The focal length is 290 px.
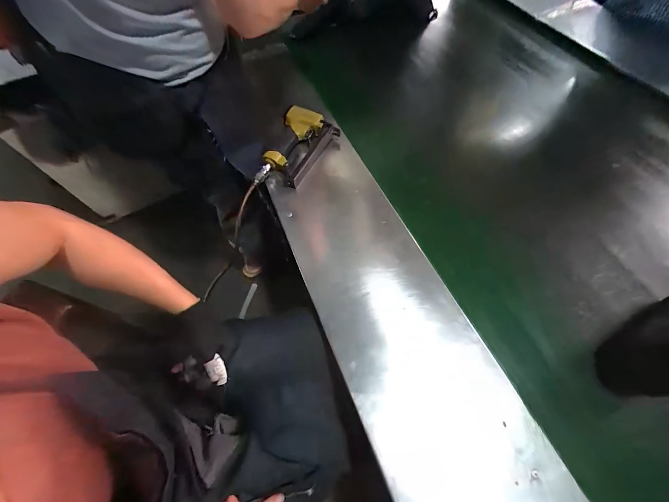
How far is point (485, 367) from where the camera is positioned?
432 millimetres

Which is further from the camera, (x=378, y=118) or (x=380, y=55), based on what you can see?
(x=378, y=118)

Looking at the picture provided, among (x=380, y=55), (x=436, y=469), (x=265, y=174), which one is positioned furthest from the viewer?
(x=380, y=55)

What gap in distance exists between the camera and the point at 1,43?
624 mm

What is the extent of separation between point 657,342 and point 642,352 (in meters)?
0.023

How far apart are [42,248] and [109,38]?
0.310 meters

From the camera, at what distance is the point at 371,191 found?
0.706 m

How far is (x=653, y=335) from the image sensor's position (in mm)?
425

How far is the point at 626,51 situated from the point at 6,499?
1.572 m

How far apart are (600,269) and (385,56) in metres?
1.095

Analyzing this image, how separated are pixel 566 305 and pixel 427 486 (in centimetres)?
38.7

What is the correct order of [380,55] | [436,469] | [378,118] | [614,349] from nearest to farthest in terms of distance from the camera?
1. [436,469]
2. [614,349]
3. [380,55]
4. [378,118]

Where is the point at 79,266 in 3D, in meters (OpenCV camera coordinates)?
(-0.337, 0.021, 0.380)

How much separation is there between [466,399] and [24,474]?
18.33 inches

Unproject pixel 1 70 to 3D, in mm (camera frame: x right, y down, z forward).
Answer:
(-900, -487, 777)

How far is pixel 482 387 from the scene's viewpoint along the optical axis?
0.423m

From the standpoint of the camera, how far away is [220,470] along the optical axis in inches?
17.53

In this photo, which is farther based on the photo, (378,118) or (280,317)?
(378,118)

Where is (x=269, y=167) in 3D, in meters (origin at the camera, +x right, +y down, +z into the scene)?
(-0.144, -0.184, 0.631)

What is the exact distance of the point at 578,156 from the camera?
90.5 centimetres

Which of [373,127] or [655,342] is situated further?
[373,127]

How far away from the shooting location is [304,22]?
0.982 meters

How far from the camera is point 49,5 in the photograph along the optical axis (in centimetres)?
39.0
